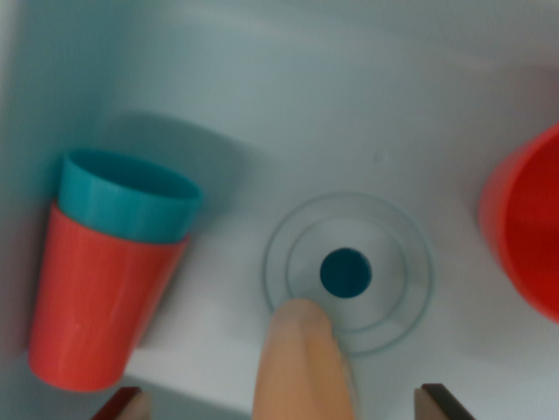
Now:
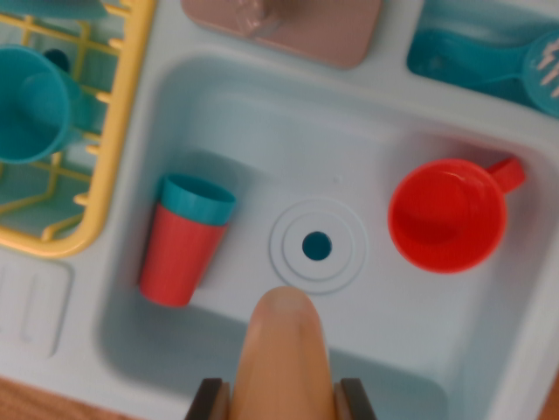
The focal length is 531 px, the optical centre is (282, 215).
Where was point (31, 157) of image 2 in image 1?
out of view
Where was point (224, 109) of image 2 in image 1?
[181, 38]
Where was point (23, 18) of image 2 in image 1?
out of view
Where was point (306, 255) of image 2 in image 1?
[327, 289]
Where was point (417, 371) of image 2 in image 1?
out of view
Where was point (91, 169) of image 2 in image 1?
out of view
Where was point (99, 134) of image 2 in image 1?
out of view
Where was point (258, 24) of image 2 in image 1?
out of view
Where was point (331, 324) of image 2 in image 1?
[372, 406]
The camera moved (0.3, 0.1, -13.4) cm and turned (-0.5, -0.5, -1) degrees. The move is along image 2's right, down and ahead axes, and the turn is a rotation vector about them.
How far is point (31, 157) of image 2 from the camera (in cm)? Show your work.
Same point in image 1: out of view, so can't triangulate
Depth ≈ 27.0 cm
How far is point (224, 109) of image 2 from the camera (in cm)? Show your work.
Same point in image 1: (181, 38)
Lens distortion: small
With the camera's turn undone = (181, 38) rotated by (0.5, 0.5, 1) degrees = (189, 31)
Shift in y = 31 - 109 = -78 px
Pixels from centre = 31 - 215 = -184 px
Depth = (focal length · move down - pixels from centre · move ahead) / shift = (531 · 0.1 - (-184) · (-13.4)) / (-78) = (53.1 - 2465.6) / (-78) = -2412.5 / (-78) = 30.9 cm
